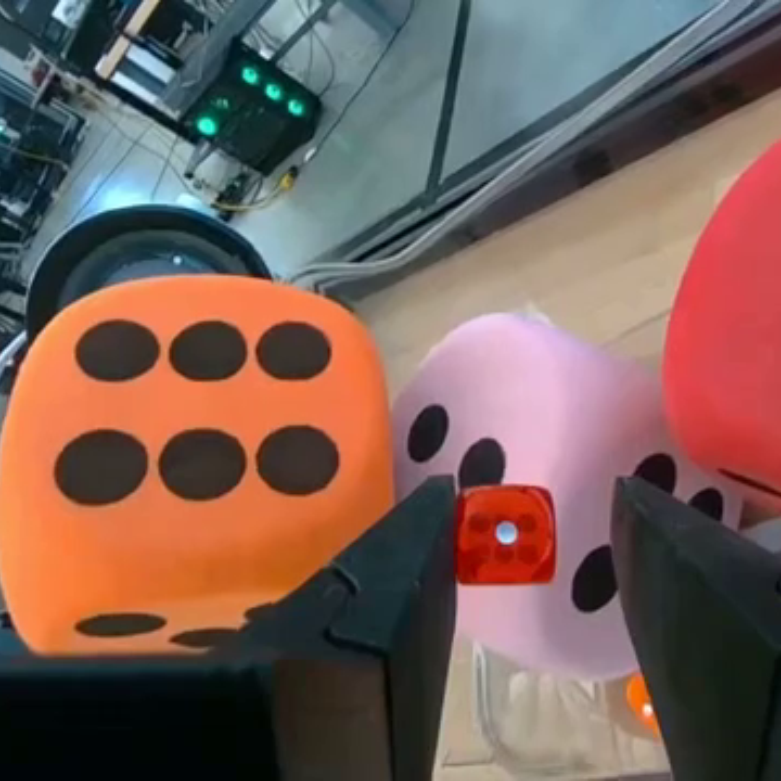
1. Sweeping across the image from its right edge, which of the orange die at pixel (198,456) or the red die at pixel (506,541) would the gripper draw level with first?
the red die
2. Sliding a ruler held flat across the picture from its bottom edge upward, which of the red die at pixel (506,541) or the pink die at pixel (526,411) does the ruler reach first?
the red die
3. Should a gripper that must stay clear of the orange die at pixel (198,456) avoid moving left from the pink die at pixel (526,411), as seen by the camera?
yes
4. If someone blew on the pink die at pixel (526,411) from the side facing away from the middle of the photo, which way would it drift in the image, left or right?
left
